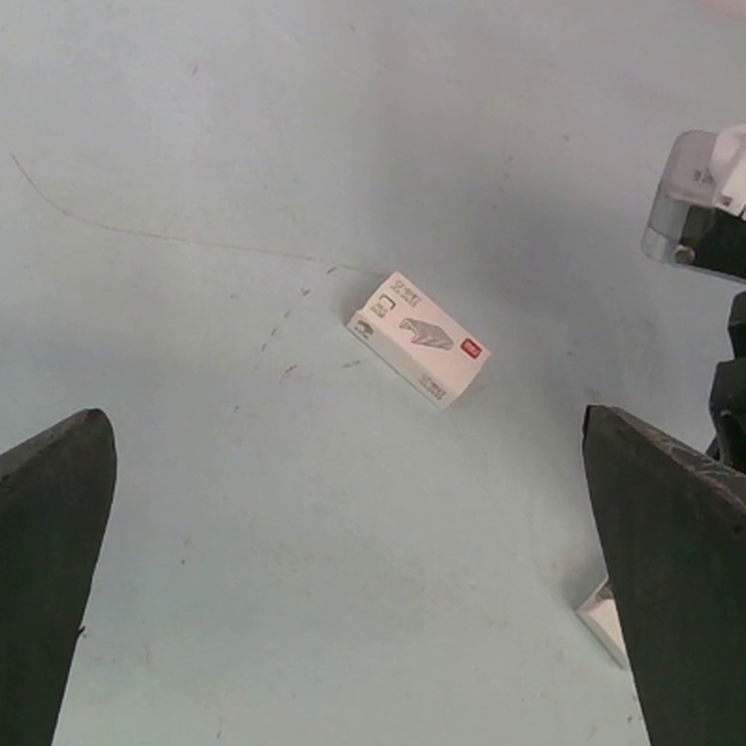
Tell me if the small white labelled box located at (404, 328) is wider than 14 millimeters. yes
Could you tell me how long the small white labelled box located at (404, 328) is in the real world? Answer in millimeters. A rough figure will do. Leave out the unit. 54
